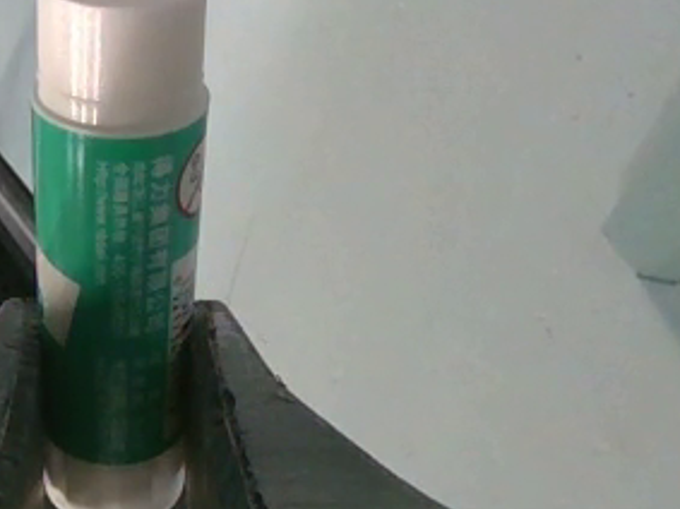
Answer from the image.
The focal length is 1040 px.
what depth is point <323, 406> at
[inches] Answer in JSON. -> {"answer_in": 15.0}
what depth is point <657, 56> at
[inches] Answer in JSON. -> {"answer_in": 12.9}
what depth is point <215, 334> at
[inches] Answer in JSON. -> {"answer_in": 5.0}
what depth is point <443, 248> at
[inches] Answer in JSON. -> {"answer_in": 14.2}
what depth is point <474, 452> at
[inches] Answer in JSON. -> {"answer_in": 13.5}
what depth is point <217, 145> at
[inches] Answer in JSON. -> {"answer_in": 17.0}
